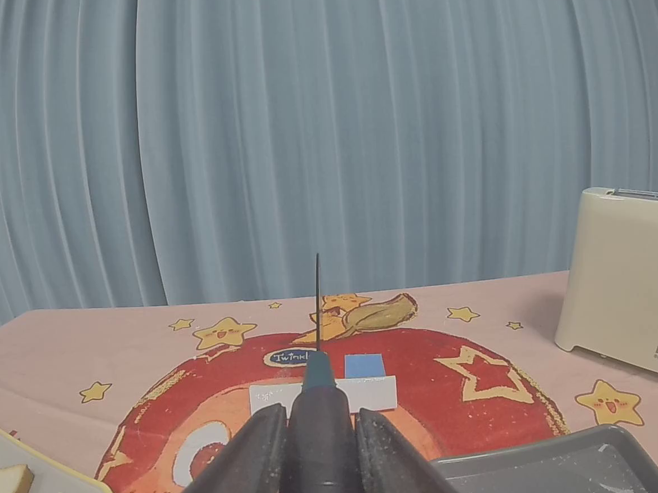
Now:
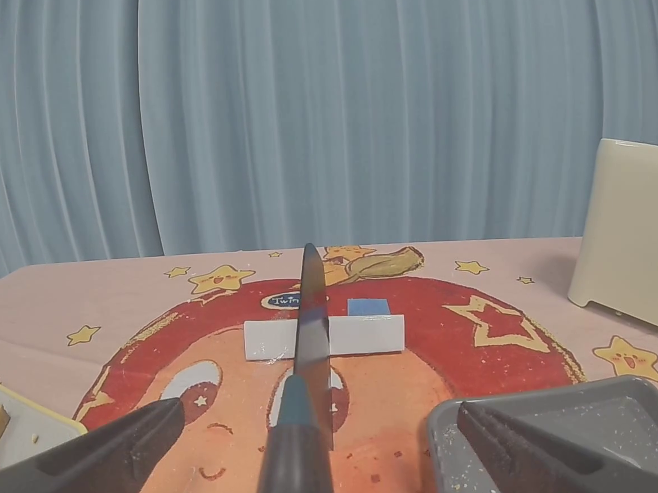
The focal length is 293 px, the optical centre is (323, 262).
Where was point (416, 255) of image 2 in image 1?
[409, 303]
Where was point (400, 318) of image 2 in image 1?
[393, 377]
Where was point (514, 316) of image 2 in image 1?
[502, 367]
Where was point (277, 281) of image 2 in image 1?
[278, 335]
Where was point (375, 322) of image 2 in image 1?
[369, 382]
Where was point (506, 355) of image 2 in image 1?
[492, 409]
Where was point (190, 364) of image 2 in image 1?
[201, 425]
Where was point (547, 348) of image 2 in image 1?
[531, 399]
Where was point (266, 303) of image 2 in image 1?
[268, 360]
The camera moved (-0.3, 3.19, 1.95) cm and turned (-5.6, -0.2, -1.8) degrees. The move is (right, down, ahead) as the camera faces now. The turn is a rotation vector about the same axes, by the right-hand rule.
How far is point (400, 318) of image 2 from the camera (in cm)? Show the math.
Match in image 1: (393, 377)
Lens distortion: too large to triangulate
Estimated depth ≈ 20.3 cm
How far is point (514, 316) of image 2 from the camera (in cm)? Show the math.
Match in image 1: (502, 367)
Lens distortion: too large to triangulate
Estimated depth ≈ 22.9 cm
